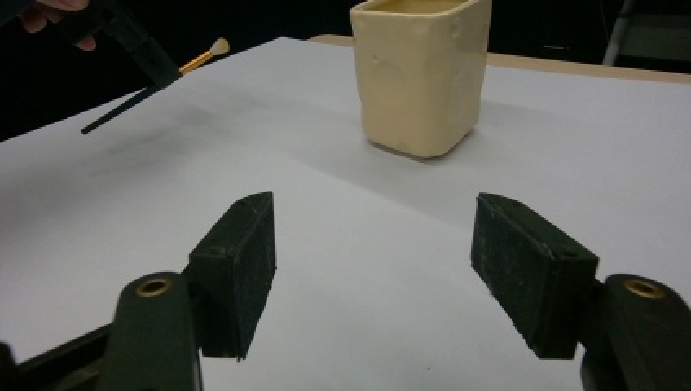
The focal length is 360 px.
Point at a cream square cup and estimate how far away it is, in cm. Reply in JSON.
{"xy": [421, 36], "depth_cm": 22.0}
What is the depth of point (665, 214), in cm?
21.0
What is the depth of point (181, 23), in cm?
116.9
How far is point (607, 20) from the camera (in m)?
1.539
